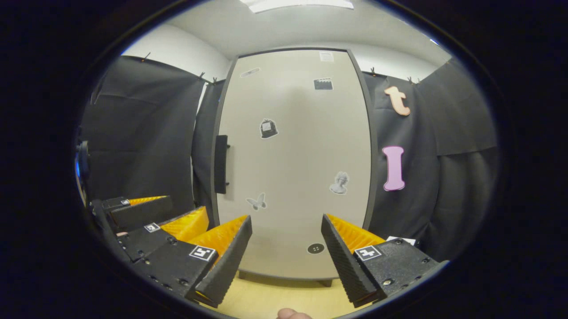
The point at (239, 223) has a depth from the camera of 5.2 inches.
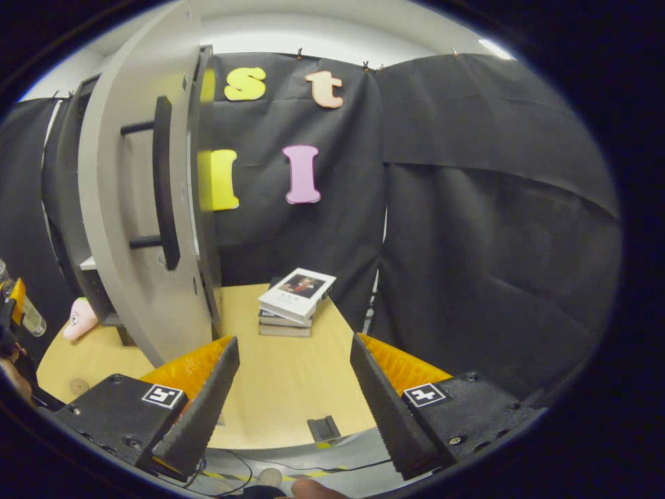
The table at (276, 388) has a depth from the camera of 16.5 inches.
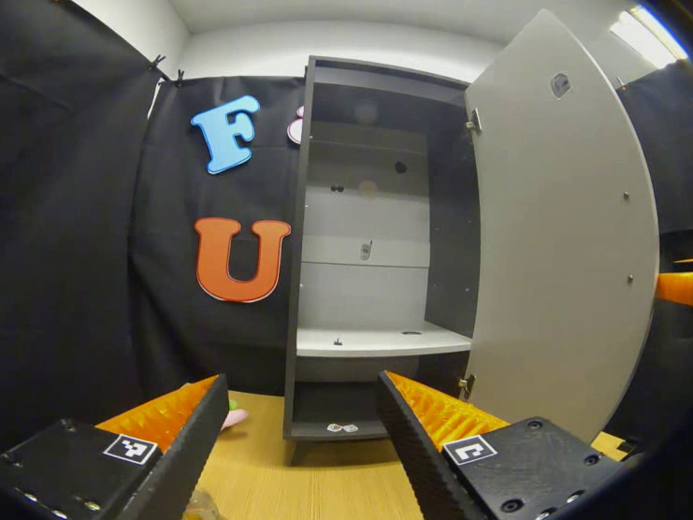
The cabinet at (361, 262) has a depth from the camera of 29.0 inches.
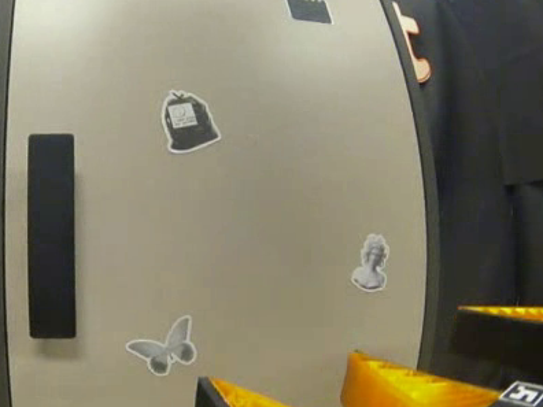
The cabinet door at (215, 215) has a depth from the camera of 11.8 inches.
